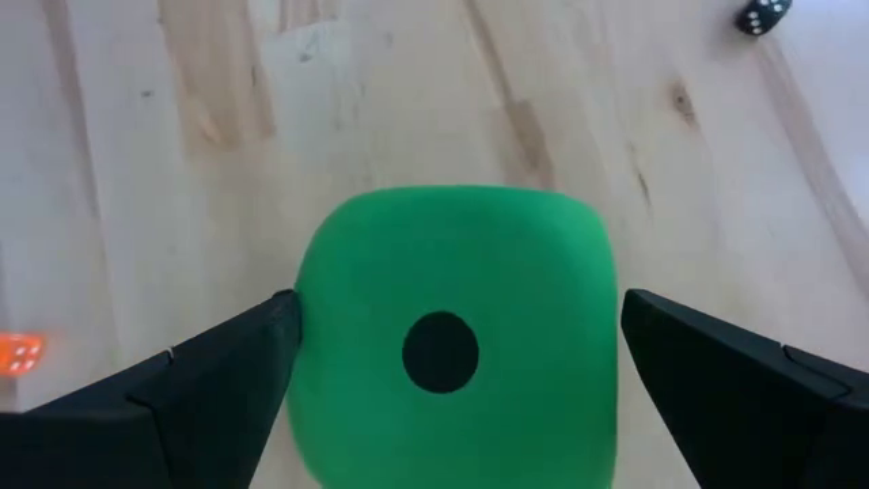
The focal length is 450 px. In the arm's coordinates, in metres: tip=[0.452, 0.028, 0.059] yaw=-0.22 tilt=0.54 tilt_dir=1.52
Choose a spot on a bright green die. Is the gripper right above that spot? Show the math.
Bright green die: pixel (451, 394)
Where the gripper would land: (476, 316)
Gap right in the picture ≈ -0.006 m
Gap up in the picture ≈ -0.017 m
Picture right, in the arm's axes = (cos(yaw), sin(yaw)) = (cos(-0.22), sin(-0.22)) = (0.976, -0.218)
Picture up, in the arm's axes = (-sin(yaw), cos(yaw)) = (0.218, 0.976)
Move = gap right × picture right + gap up × picture up = -0.006 × (0.976, -0.218) + (-0.017) × (0.218, 0.976) = (-0.010, -0.015) m
New position = tip + move = (0.452, 0.028) + (-0.010, -0.015) = (0.442, 0.013) m
Distance to move = √((-0.010)² + (-0.015)²) = 0.018 m
Lined up (within 0.02 m)? 0.018 < 0.02, so yes
